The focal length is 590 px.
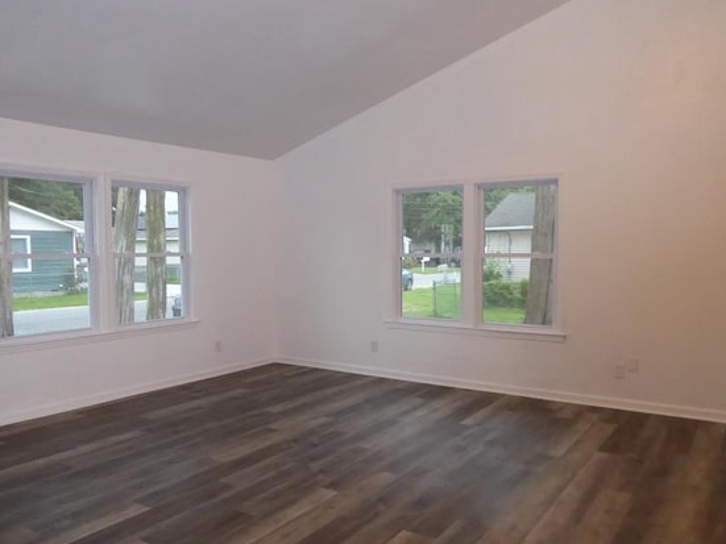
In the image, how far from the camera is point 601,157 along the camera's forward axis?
4905 mm

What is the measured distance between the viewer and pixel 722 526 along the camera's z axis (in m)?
2.81

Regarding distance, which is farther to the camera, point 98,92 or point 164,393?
point 164,393

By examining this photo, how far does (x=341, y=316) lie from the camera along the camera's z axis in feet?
21.2

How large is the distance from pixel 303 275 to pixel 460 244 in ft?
6.33

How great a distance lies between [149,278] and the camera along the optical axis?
19.0 ft

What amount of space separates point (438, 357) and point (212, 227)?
8.90 feet

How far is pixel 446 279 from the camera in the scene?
5.91m

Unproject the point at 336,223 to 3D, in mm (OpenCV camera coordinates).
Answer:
(-290, -533, 6463)

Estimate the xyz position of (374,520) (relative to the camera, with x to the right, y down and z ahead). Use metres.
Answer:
(0.06, 1.24, 2.89)

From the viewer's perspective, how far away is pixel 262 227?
678 cm

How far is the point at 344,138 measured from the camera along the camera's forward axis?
6331 mm

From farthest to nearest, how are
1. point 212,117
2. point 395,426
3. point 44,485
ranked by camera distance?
point 212,117, point 395,426, point 44,485

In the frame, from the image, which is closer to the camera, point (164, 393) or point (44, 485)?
point (44, 485)

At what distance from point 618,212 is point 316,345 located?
3.46 metres

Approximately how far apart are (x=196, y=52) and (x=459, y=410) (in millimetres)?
3447

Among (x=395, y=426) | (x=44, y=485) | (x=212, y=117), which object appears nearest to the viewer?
(x=44, y=485)

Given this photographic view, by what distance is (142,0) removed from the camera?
3.56m

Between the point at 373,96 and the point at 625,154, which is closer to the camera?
the point at 625,154

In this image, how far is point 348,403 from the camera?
5.10m

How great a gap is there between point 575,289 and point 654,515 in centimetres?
241

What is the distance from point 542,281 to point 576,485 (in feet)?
7.76

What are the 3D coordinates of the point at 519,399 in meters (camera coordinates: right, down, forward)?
(1.39, 1.14, 5.20)
